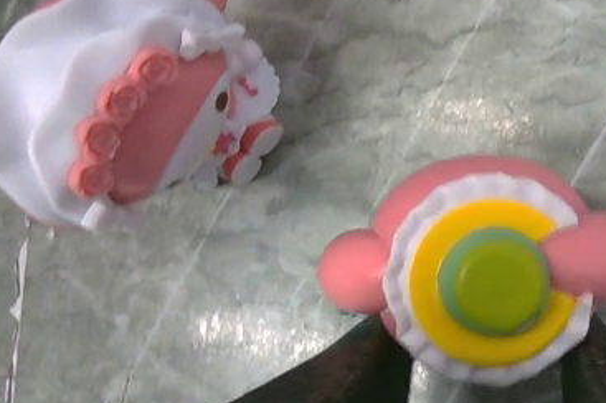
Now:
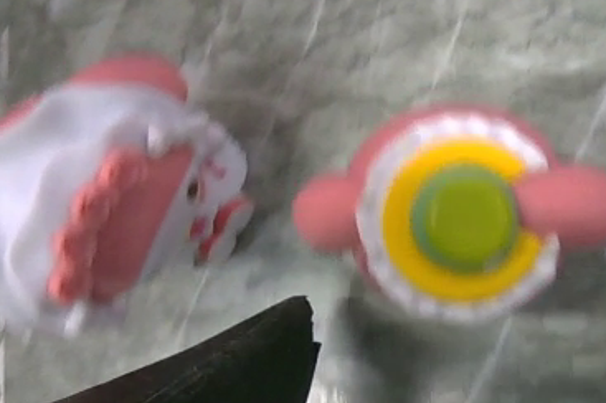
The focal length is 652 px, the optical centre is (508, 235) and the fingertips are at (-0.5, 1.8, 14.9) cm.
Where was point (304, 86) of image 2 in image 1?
[346, 14]
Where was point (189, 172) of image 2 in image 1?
[219, 82]
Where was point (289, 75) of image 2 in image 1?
[332, 1]
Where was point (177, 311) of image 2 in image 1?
[196, 228]
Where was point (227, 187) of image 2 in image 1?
[257, 107]
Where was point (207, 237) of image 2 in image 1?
[232, 154]
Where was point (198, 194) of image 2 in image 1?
[228, 108]
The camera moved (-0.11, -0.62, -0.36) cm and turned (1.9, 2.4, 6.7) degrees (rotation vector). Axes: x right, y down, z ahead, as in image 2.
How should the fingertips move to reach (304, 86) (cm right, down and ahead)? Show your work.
Match in image 1: (346, 14)
Lens distortion: small
With the camera's turn undone = (346, 14) rotated by (-1.9, -2.4, -6.7) degrees = (295, 57)
Disparity in y = 57 − 86 = -29 px
Pixels from centre = 57 − 235 = -178 px
Depth = (focal length × move down − pixels from centre × move ahead) ÷ disparity = (652 × (-0.62) − (-178) × (-0.36)) ÷ (-29) = (-404.24 − 64.08) ÷ (-29) = -468.32 ÷ (-29) = 16.1 cm
Right of the camera = (x − centre x) × depth ÷ focal length = (304 − 508) × 16.1 ÷ 652 = -5.0 cm
Down from the camera = (y − centre y) × depth ÷ focal length = (86 − 235) × 16.1 ÷ 652 = -3.7 cm
From the fingertips = (right, down, depth) − fingertips = (-5.0, -3.7, 16.1) − (-0.5, 1.8, 14.9) = (-4.5, -5.5, 1.2) cm
Would the fingertips close on that exact spot? no
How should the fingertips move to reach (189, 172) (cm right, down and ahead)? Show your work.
Match in image 1: (219, 82)
Lens distortion: small
With the camera's turn undone = (219, 82) rotated by (-1.9, -2.4, -6.7) degrees = (173, 138)
Disparity in y = 138 − 172 = -34 px
Pixels from centre = 138 − 235 = -97 px
Depth = (focal length × move down − pixels from centre × move ahead) ÷ disparity = (652 × (-0.62) − (-97) × (-0.36)) ÷ (-34) = (-404.24 − 34.92) ÷ (-34) = -439.16 ÷ (-34) = 12.9 cm
Right of the camera = (x − centre x) × depth ÷ focal length = (189 − 508) × 12.9 ÷ 652 = -6.3 cm
Down from the camera = (y − centre y) × depth ÷ focal length = (172 − 235) × 12.9 ÷ 652 = -1.2 cm
From the fingertips = (right, down, depth) − fingertips = (-6.3, -1.2, 12.9) − (-0.5, 1.8, 14.9) = (-5.8, -3.0, -2.0) cm
Would the fingertips close on that exact spot? no
